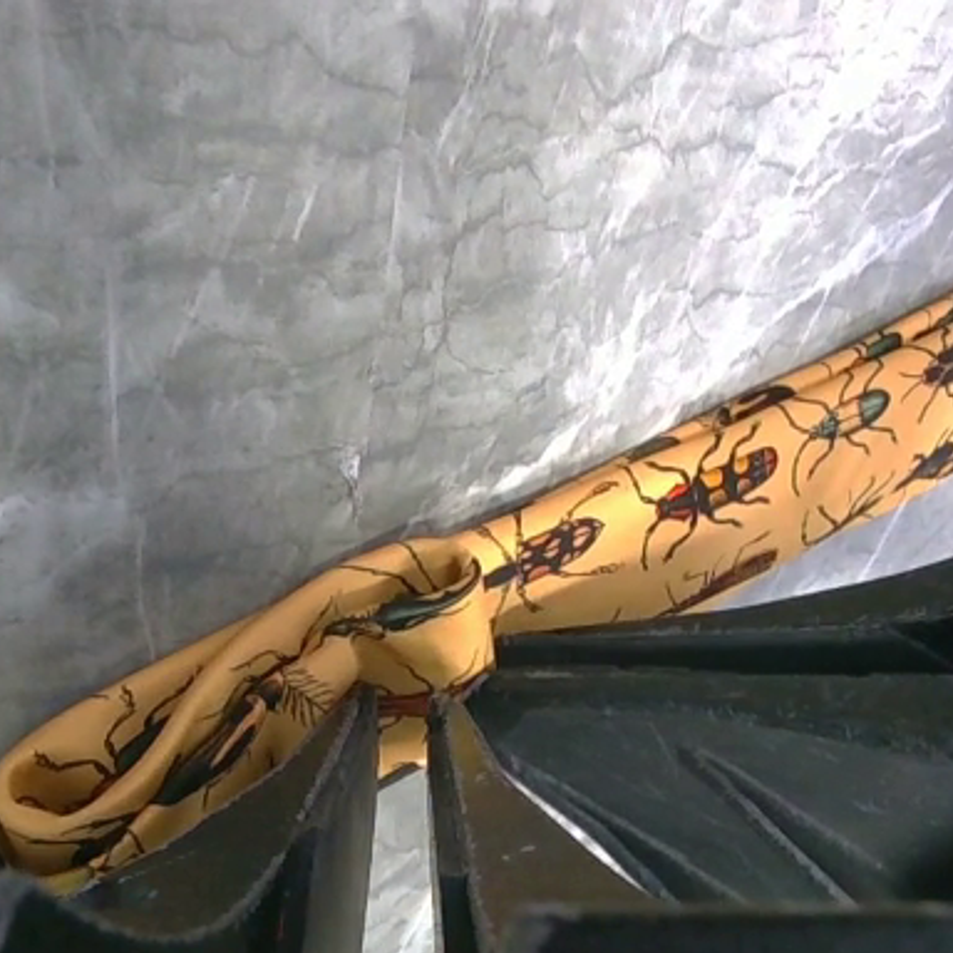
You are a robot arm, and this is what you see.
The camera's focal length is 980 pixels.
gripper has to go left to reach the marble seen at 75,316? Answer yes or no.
yes
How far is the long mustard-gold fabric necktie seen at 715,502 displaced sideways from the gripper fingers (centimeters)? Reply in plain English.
Seen from the wrist camera, the long mustard-gold fabric necktie seen at 715,502 is offset from the fingertips by 5.7 centimeters to the right.
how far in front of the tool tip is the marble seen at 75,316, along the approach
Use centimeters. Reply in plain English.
For the fingertips to be even with the marble seen at 75,316, the arm must advance 1.3 centimeters.
